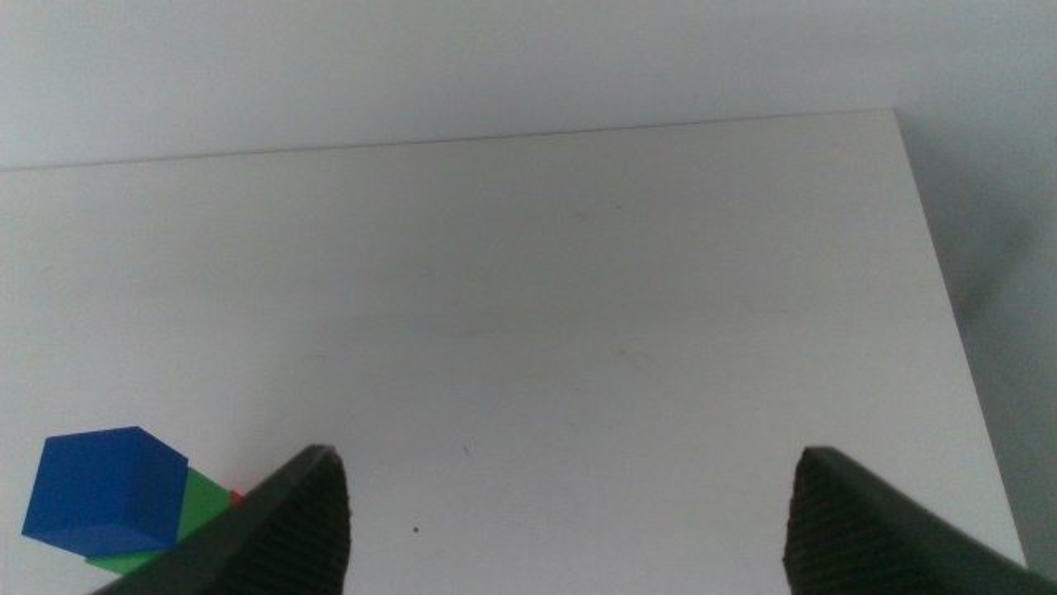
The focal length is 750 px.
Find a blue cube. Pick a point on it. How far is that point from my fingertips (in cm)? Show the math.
Where the fingertips would meet: at (570, 495), depth ≈ 11.9 cm
Blue cube: at (104, 490), depth ≈ 36.6 cm
Ahead = object depth - fingertip depth = 36.6 - 11.9 = 24.7 cm
Right of the fingertips ≈ -21.3 cm
Down from the fingertips ≈ 6.3 cm
Straight-line distance = √(ahead² + right² + down²) = √(24.7² + (-21.3)² + 6.3²) = 33.2 cm
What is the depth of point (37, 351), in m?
0.602
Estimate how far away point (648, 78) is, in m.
0.620
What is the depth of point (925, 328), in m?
0.522
